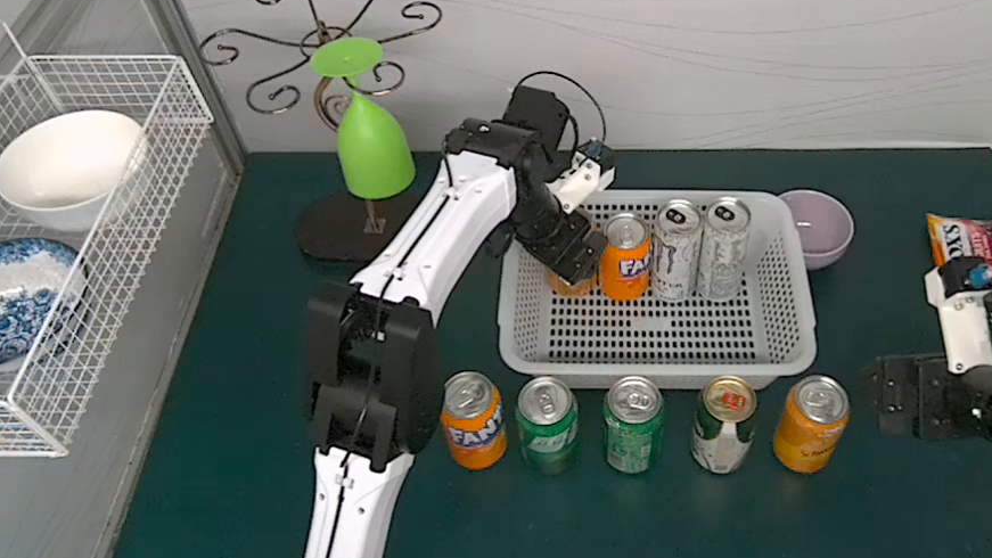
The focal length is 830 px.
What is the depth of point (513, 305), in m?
0.965
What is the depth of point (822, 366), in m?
0.901
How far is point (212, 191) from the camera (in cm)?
122.2
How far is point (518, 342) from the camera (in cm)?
96.0
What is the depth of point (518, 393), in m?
0.866
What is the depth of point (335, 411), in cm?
62.6
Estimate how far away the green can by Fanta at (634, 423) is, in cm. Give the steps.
True size: about 11.7 cm
Edge pixels: (634, 371), (634, 475)
Apparent size = 475 - 371 = 104 px
Distance = focal length * true size / apparent size = 830 * 11.7 / 104 = 93.4 cm
